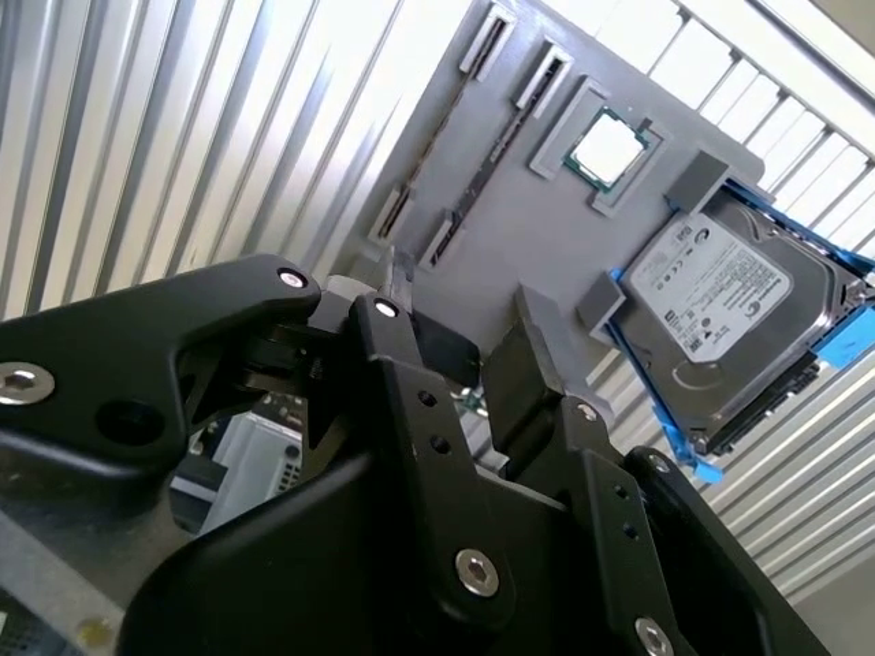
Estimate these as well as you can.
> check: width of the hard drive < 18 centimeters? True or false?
true
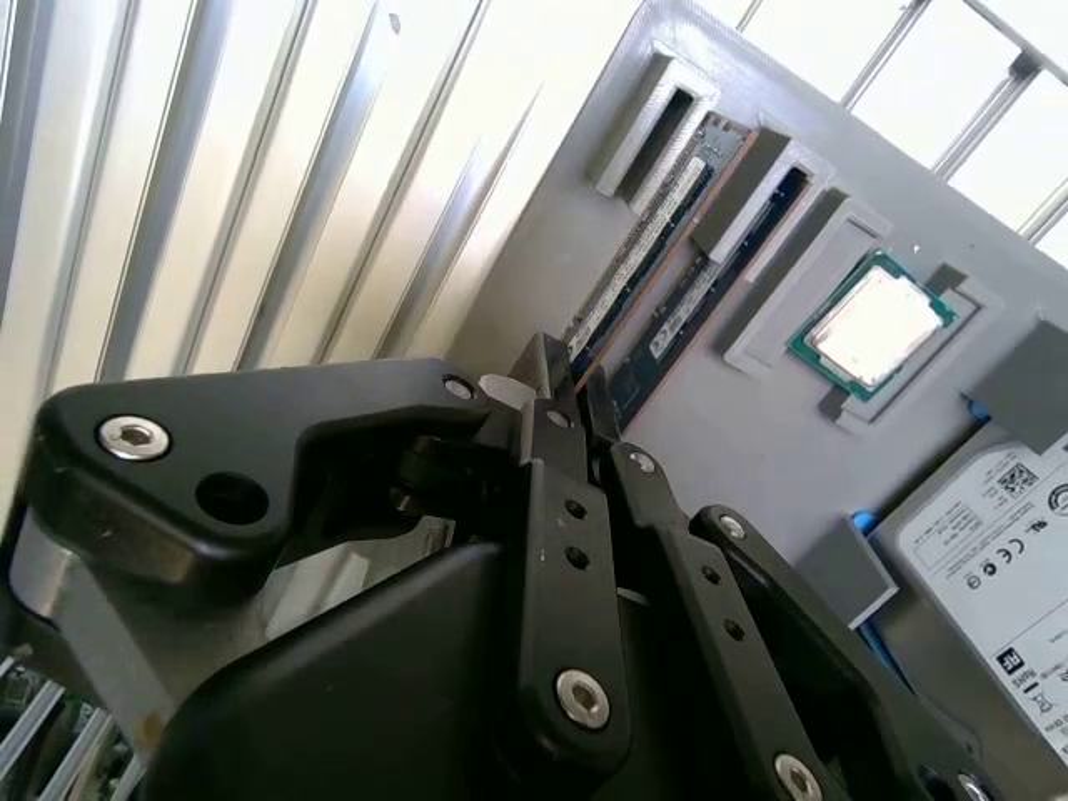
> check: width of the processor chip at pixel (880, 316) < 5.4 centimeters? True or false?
true
